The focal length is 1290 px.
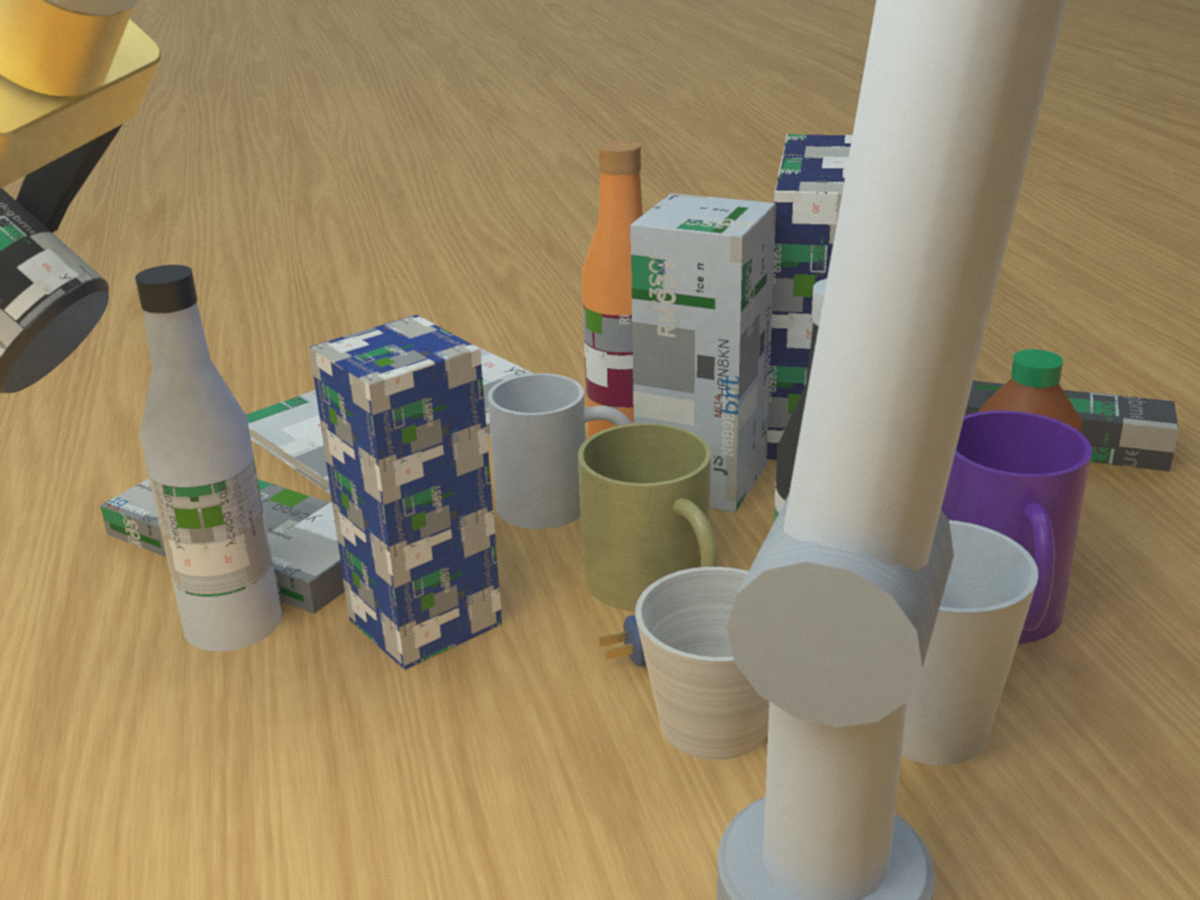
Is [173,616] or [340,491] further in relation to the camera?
[173,616]

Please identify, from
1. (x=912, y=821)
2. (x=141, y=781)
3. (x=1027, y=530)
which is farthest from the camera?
(x=1027, y=530)

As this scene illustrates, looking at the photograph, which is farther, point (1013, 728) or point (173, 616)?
point (173, 616)

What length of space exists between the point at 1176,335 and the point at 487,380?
0.619 meters

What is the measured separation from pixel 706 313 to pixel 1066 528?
0.860 ft

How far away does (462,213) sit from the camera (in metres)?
1.536

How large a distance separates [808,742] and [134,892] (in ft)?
1.099

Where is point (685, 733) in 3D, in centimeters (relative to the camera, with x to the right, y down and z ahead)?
(4.5, 14.9, 67.8)

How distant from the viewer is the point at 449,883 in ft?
2.013

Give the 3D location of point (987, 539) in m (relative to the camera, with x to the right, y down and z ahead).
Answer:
(0.204, 0.047, 0.678)

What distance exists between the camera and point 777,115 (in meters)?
1.911

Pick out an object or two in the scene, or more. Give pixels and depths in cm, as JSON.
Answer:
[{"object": "cup", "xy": [696, 686], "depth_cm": 65.2}, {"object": "mug", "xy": [540, 447], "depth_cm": 86.6}]

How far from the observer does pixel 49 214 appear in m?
0.622

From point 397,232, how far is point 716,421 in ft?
2.347

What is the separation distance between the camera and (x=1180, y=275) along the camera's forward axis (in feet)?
4.226

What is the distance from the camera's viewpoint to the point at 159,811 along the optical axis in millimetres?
662

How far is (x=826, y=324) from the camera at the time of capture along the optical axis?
0.444 metres

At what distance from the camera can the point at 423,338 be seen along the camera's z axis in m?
0.722
